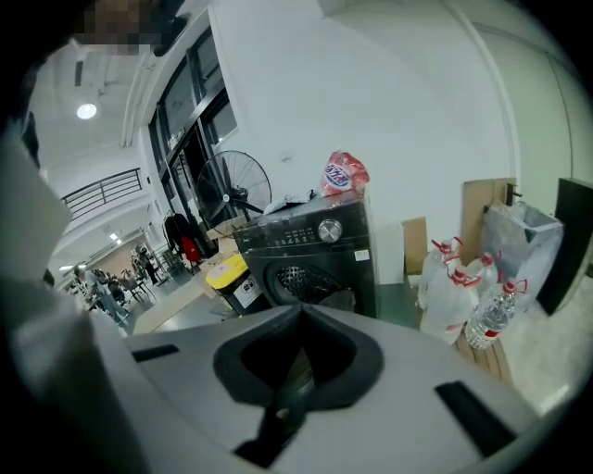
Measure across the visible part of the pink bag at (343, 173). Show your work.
Actual size ≈ 20.7 cm
Edge pixels: (322, 173), (368, 173)
Apparent size = 368 - 322 = 46 px
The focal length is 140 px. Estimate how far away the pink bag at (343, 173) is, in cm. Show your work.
Depth = focal length * actual size / apparent size = 140 * 20.7 / 46 = 63.0 cm
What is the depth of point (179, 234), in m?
2.490
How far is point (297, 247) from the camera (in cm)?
47.9
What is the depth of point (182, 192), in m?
2.592
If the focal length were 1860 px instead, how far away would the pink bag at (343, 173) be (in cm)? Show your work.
Depth = focal length * actual size / apparent size = 1860 * 20.7 / 46 = 837.0 cm
